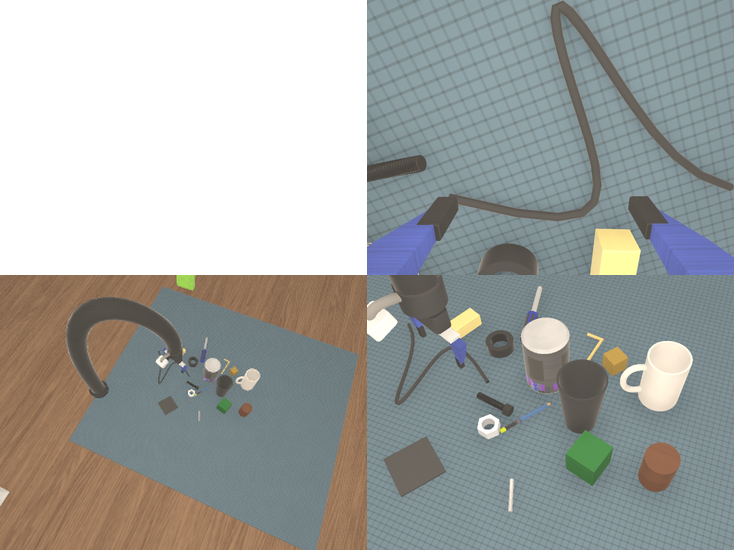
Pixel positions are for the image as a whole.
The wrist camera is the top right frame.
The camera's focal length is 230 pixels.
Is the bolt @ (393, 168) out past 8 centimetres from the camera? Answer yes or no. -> Yes
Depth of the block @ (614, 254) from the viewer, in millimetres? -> The depth is 170 millimetres.
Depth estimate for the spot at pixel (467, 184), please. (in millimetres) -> About 179 millimetres.
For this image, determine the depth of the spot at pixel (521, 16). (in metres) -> 0.146 metres.
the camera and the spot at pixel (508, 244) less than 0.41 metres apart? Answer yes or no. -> Yes
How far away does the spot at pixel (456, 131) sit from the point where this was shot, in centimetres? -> Close to 16.6 centimetres.
